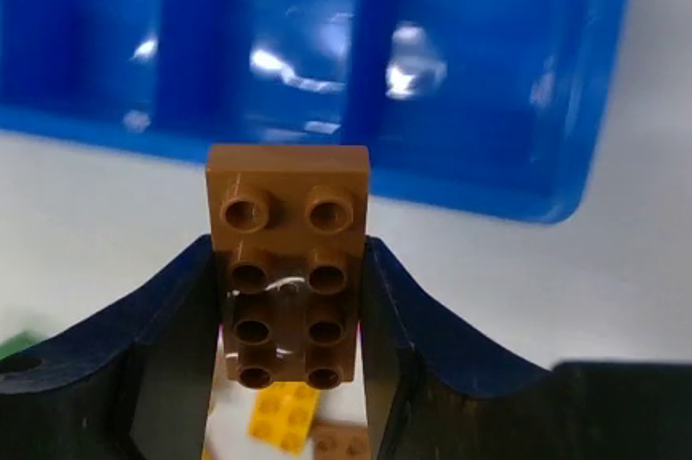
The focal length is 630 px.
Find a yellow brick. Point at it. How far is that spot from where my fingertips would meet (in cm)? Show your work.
Where the fingertips would meet: at (289, 253), depth ≈ 14.9 cm
Yellow brick: at (285, 408), depth ≈ 32.5 cm
Forward = object depth − fingertip depth = 32.5 − 14.9 = 17.6 cm
Right of the fingertips ≈ -0.9 cm
Down from the fingertips ≈ 10.3 cm
Distance = √(forward² + right² + down²) = √(17.6² + (-0.9)² + 10.3²) = 20.4 cm
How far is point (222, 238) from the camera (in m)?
0.127
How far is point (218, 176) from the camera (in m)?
0.120
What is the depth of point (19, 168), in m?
0.366
